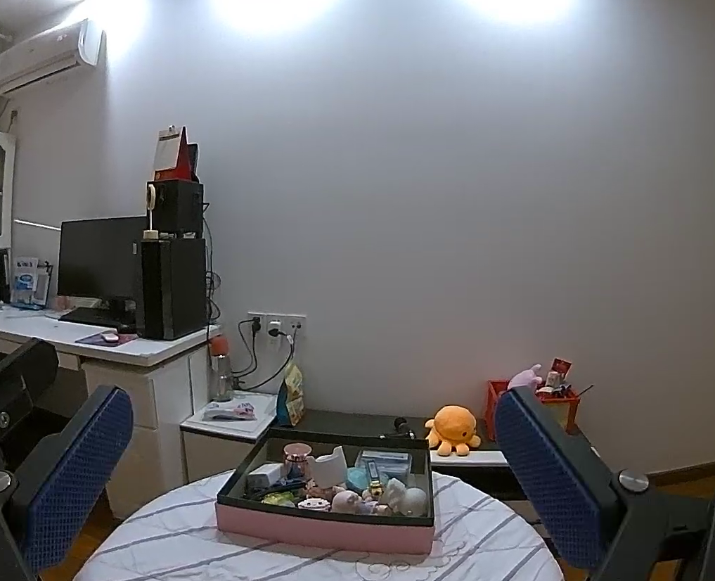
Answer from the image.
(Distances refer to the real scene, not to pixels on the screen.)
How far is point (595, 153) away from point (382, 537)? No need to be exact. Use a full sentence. From point (595, 153) to point (382, 537) it is 5 ft.
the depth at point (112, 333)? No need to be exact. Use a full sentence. From the lens, point (112, 333) is about 5 ft away.
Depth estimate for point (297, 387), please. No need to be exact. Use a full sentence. From where the picture was taken, point (297, 387) is about 5 ft away.
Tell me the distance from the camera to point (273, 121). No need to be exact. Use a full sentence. In camera coordinates, point (273, 121) has a depth of 5 ft.
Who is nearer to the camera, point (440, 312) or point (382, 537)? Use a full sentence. The nearer to the camera, of point (440, 312) and point (382, 537), is point (382, 537).
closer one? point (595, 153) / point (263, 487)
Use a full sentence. Depth-wise, of point (595, 153) and point (263, 487), the nearer is point (263, 487).
